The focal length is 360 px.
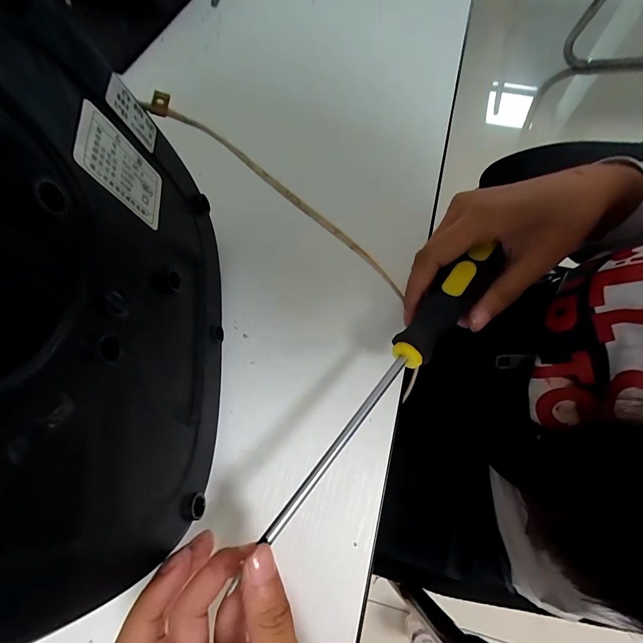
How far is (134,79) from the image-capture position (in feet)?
1.184

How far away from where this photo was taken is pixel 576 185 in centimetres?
21.8

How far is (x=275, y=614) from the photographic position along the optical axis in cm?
14.2

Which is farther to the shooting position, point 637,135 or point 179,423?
point 637,135

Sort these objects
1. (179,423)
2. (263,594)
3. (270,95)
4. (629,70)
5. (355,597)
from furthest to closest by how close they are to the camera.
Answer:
(629,70), (270,95), (355,597), (179,423), (263,594)

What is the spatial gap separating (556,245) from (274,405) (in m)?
0.195

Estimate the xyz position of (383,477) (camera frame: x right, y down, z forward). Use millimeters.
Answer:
(38, 94, 219)

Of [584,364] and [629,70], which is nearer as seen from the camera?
[584,364]

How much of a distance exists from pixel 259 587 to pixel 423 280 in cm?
16.9

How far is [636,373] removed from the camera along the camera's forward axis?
0.211 m

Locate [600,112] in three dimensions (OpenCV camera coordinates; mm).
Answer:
(968, -724, 1256)

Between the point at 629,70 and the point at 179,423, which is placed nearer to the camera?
the point at 179,423

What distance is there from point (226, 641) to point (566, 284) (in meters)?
0.287

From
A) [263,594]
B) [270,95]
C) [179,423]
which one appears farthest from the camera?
[270,95]

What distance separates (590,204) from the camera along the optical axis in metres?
0.214

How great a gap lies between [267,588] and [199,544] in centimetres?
3.5

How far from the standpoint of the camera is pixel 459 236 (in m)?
0.204

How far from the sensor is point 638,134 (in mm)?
1281

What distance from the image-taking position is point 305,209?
22.5 centimetres

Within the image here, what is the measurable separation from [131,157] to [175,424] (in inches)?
5.16

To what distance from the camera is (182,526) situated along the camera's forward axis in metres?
0.175

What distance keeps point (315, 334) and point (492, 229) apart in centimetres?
12.3

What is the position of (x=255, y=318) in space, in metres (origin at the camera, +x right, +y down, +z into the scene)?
(-0.046, -0.002, 0.249)
